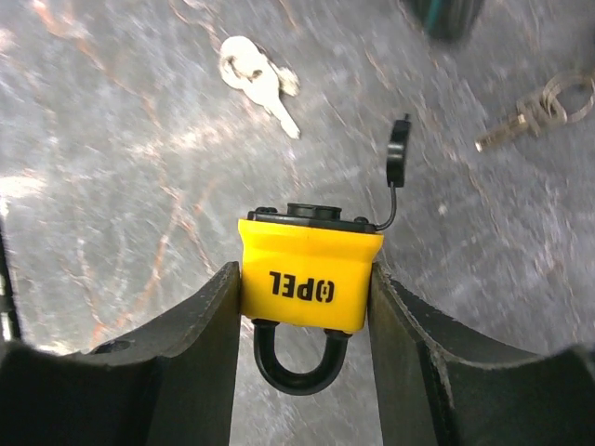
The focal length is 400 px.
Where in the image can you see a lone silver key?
(257, 81)

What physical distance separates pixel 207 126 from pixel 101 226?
75mm

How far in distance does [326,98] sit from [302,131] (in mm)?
20

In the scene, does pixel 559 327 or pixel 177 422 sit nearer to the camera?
pixel 177 422

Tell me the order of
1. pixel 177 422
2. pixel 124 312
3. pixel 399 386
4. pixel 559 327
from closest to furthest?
pixel 177 422 < pixel 399 386 < pixel 559 327 < pixel 124 312

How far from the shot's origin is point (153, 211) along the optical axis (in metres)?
0.206

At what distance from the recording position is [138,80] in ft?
0.681

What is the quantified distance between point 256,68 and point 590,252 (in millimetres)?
181

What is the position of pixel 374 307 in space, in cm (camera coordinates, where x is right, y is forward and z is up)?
(2.4, 12.3, -2.6)

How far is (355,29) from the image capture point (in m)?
0.195

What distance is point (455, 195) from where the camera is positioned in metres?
0.188

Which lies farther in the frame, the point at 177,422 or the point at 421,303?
the point at 421,303

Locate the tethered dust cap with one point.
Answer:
(398, 153)

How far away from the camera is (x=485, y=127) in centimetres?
18.7

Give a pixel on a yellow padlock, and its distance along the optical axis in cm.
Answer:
[310,269], 13.0 cm

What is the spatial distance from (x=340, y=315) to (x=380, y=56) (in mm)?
130

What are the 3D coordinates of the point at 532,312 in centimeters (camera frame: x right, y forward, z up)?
(11.0, 18.3, -4.2)

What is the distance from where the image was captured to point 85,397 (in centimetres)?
4.8

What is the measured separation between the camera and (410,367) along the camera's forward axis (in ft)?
0.263

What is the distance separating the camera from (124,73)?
0.209 metres
